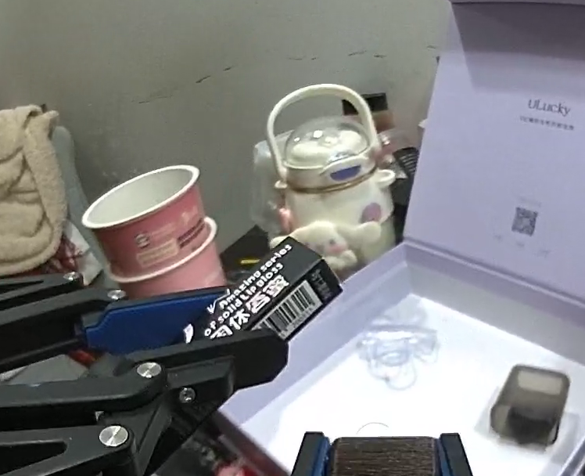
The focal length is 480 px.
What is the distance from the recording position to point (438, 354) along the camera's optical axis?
360 mm

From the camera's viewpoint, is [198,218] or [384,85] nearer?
[198,218]

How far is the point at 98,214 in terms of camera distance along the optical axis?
1.108ft

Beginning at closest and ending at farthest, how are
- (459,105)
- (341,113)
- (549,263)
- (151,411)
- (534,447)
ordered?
1. (151,411)
2. (534,447)
3. (549,263)
4. (459,105)
5. (341,113)

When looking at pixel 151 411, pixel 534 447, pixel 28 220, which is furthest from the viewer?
pixel 28 220

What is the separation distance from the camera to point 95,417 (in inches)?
4.29

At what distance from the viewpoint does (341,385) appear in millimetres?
360

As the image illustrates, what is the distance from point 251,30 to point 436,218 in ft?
1.556

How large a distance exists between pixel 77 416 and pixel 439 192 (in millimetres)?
344

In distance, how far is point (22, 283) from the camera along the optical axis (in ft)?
0.556

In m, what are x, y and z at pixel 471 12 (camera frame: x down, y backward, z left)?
(-0.201, -0.364, -0.142)

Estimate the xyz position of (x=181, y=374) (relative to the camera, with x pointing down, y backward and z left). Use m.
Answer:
(0.037, -0.130, 0.032)

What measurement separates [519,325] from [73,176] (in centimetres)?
96.8

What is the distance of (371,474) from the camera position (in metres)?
0.096

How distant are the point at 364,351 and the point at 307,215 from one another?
124mm

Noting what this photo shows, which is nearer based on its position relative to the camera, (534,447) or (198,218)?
(534,447)

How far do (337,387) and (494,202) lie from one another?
0.190 m

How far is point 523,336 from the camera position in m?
0.347

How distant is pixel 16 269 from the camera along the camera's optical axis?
2.855 ft

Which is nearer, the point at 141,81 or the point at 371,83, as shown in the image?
the point at 371,83

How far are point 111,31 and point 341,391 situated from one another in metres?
0.885

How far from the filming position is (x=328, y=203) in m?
0.403

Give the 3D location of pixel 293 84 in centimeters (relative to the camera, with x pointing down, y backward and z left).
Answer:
(-23.2, -70.3, 0.5)
